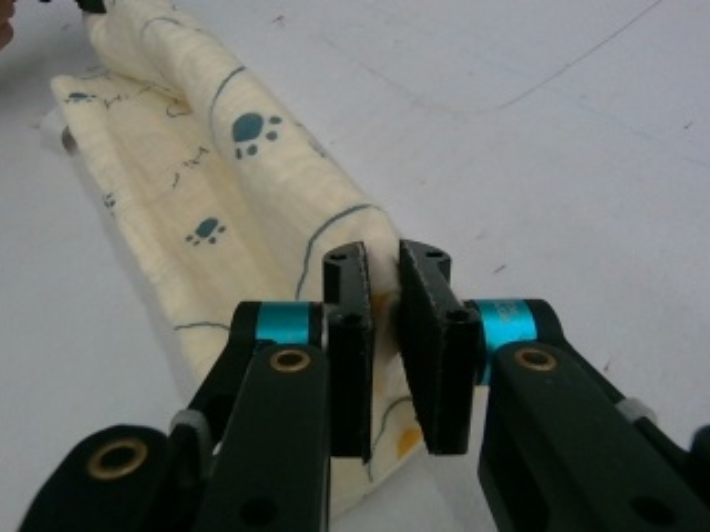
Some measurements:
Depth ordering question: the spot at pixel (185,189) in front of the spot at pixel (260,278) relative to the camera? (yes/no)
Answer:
No.
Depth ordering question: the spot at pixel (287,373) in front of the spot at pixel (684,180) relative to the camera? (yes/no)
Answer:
Yes.
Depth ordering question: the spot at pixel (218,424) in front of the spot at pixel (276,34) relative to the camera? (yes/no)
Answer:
Yes.
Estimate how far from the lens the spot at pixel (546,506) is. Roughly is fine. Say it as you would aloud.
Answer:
Five centimetres.
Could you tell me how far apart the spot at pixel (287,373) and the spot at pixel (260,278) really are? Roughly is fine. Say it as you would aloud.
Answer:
Eleven centimetres.
